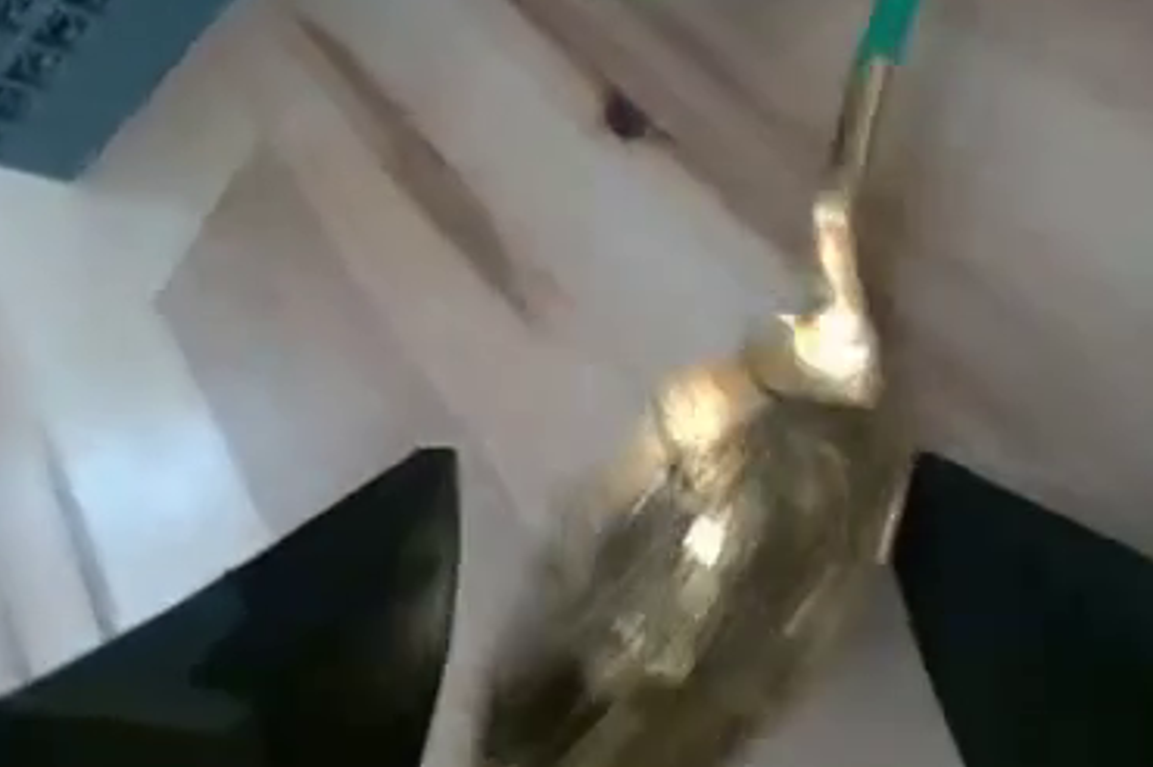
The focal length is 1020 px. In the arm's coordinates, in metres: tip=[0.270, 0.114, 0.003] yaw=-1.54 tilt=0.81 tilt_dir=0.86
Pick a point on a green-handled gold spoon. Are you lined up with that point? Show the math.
Green-handled gold spoon: at (724, 544)
Spot straight below the gripper: (736, 495)
Offset right in the picture ≈ -0.002 m
Offset up in the picture ≈ -0.005 m
Picture right, in the arm's axes = (cos(yaw), sin(yaw)) = (cos(-1.54), sin(-1.54)) = (0.031, -1.000)
Picture up, in the arm's axes = (-sin(yaw), cos(yaw)) = (1.000, 0.031)
Move = offset right × picture right + offset up × picture up = -0.002 × (0.031, -1.000) + (-0.005) × (1.000, 0.031) = (-0.005, 0.002) m
Goal = tip + move = (0.270, 0.114) + (-0.005, 0.002) = (0.265, 0.116) m
Length of the move = √((-0.005)² + 0.002²) = 0.005 m
Lined up (within 0.02 m)? 0.005 < 0.02, so yes
